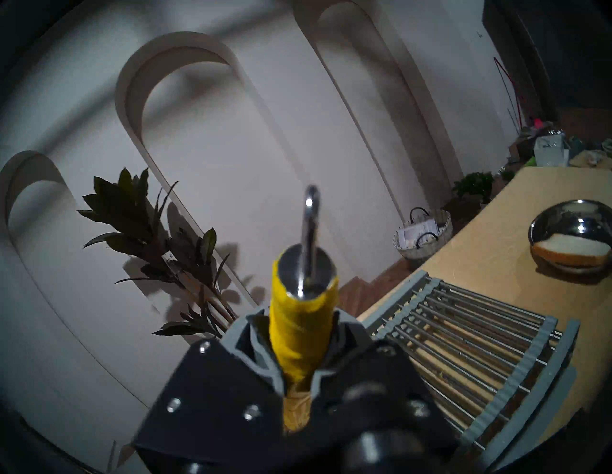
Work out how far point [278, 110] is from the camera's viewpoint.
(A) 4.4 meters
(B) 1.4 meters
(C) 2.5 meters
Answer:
(B)
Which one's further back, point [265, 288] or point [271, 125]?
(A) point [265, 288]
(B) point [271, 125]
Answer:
(A)
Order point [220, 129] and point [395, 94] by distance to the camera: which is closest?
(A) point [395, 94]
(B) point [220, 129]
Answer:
(B)
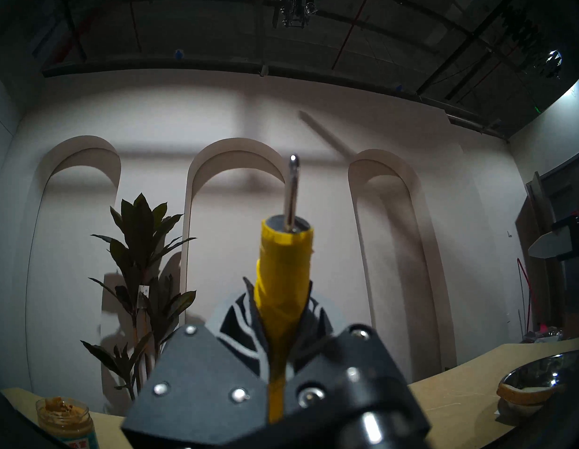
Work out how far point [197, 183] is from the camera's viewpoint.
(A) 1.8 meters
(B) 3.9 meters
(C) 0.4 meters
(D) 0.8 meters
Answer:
(A)
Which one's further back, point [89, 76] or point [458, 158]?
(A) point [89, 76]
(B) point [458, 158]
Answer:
(B)
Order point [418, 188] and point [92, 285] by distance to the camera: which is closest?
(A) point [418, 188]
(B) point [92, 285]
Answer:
(B)
